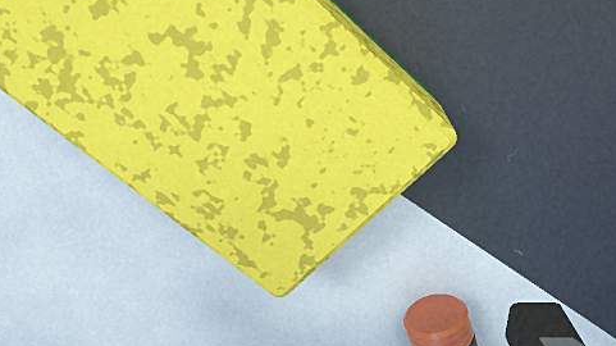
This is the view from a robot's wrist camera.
With respect to the gripper, is the surface at x=131, y=177 located on the left or on the right? I'd say left.
Along the approach vector, what's the offset from the TCP to the sponge seen at x=205, y=67? In centimeters, please. Around 2.9 centimetres forward.
Lateral shift needed to align the end effector with the sponge seen at x=205, y=67? In centimeters, please. For the sponge seen at x=205, y=67: 0.9 centimetres to the left.
If the hand keeps moving straight where it points, how far until the fingertips are level with the surface at x=131, y=177? In centimeters, please. About 3.0 centimetres, forward only.
